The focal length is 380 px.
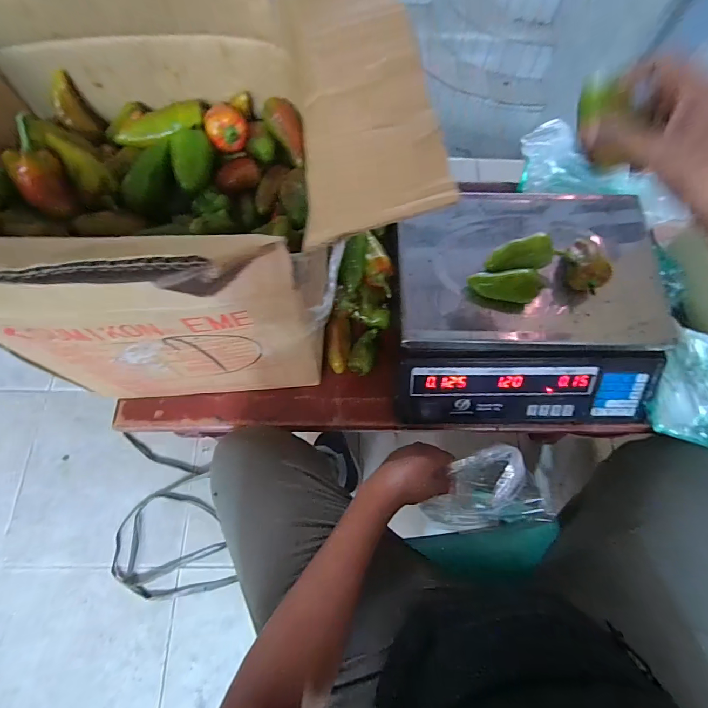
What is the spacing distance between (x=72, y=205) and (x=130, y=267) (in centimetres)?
31.7

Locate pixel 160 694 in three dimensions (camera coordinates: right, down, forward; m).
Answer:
(-0.388, 0.682, 0.757)

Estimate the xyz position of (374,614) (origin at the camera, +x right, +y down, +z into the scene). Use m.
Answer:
(0.021, 0.266, 0.385)

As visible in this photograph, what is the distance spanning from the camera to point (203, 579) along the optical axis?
82.7 centimetres

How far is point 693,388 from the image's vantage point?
48.4 centimetres

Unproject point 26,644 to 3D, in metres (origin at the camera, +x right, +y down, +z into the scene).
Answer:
(-0.677, 0.599, 0.780)

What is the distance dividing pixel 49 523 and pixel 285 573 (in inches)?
30.87

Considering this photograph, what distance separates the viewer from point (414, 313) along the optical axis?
472 mm

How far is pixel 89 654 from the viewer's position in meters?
0.77

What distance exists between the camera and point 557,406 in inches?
19.99

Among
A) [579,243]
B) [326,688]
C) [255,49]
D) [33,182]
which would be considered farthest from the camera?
[579,243]

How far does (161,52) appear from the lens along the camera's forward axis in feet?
1.37

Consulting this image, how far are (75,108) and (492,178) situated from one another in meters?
1.02

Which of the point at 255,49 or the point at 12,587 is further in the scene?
the point at 12,587

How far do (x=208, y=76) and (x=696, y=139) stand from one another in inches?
19.09

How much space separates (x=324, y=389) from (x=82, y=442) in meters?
0.75

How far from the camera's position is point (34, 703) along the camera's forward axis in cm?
75.8

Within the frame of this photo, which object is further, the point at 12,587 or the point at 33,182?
the point at 12,587

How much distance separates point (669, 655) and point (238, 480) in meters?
0.48

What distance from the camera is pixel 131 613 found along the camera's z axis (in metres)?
0.80

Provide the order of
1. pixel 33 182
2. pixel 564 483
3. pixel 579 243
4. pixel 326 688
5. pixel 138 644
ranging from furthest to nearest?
pixel 564 483
pixel 138 644
pixel 579 243
pixel 33 182
pixel 326 688

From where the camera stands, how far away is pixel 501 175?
3.639 ft

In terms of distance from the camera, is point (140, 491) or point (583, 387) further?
point (140, 491)
